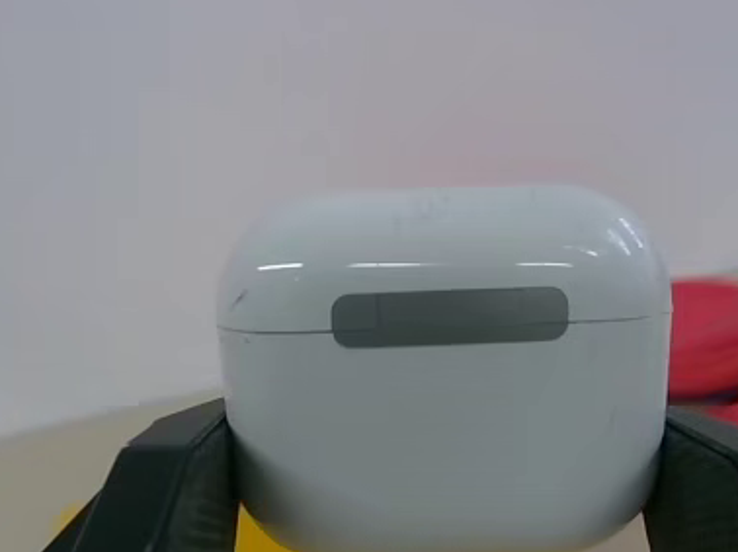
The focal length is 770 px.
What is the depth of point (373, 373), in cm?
8.4
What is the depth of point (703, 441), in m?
0.083
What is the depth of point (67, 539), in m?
0.068
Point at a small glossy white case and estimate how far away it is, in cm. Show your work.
Pixel: (442, 355)
Endpoints: (225, 380), (666, 366)
Span in the image = sqrt((666 - 225)**2 + (380 - 366)**2) = 441 px
True span ~ 4.9 cm
Depth = focal length * true span / span in the image = 770 * 4.9 / 441 = 8.6 cm
